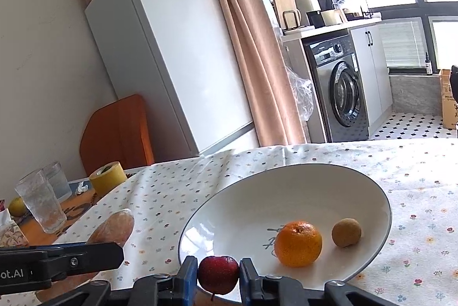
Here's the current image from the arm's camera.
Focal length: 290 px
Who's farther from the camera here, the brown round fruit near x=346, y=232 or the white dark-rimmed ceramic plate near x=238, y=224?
the white dark-rimmed ceramic plate
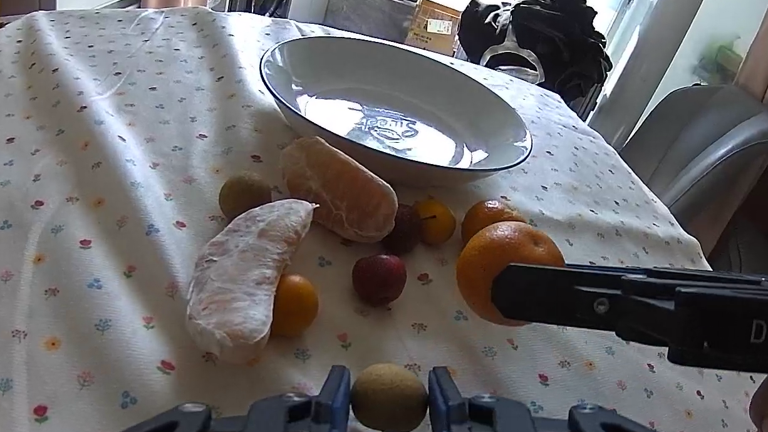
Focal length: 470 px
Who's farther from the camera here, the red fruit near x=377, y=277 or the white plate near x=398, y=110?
the white plate
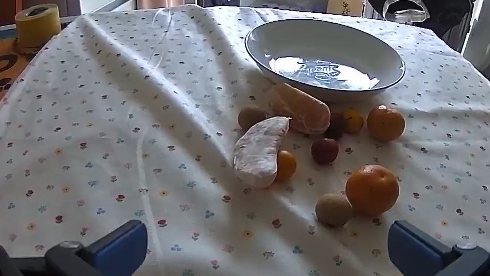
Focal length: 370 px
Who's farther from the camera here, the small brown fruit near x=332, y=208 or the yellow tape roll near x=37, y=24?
the yellow tape roll
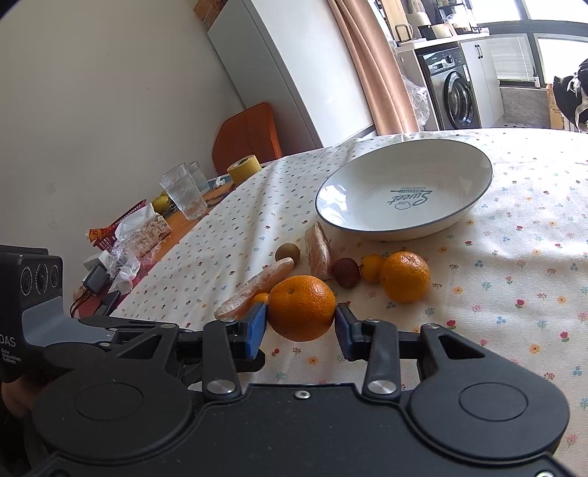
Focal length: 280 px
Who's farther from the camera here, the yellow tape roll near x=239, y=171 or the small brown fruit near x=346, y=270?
the yellow tape roll
